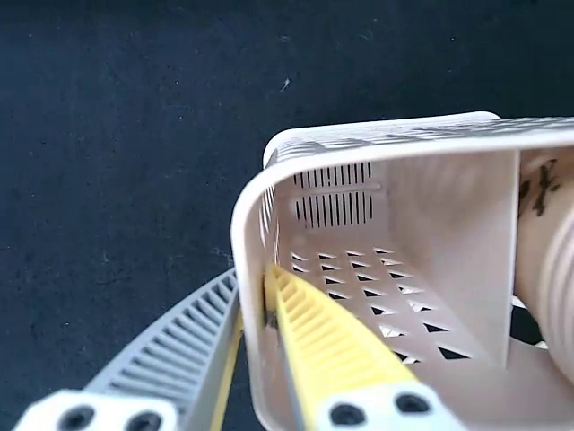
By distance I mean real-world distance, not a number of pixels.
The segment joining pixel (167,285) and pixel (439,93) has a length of 20.0 cm.
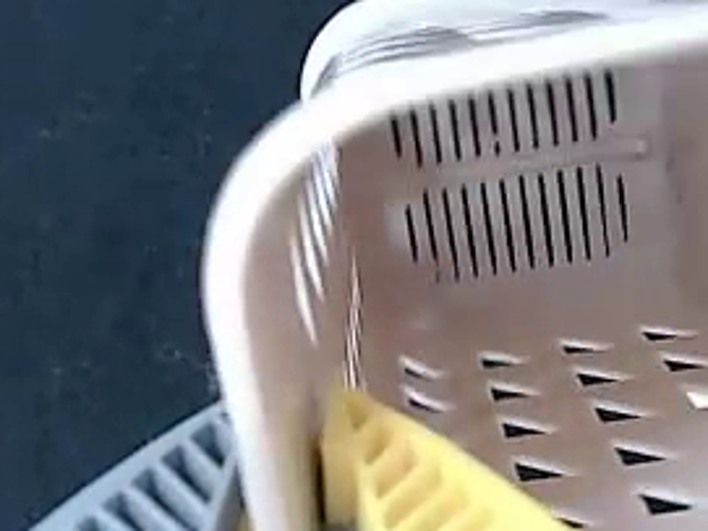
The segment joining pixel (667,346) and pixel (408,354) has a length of 4.7 cm.
